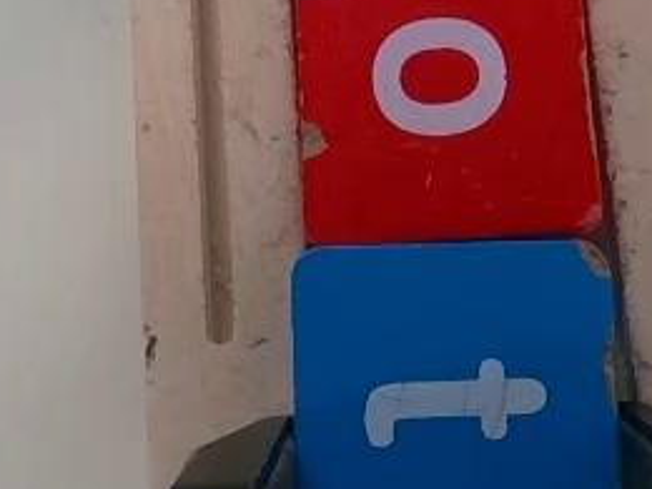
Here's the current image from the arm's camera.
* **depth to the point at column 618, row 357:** 10.5 centimeters
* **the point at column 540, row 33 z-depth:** 10.6 centimeters
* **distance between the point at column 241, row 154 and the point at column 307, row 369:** 3.3 centimeters
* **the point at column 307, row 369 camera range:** 9.4 centimeters
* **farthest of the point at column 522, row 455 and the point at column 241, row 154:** The point at column 241, row 154
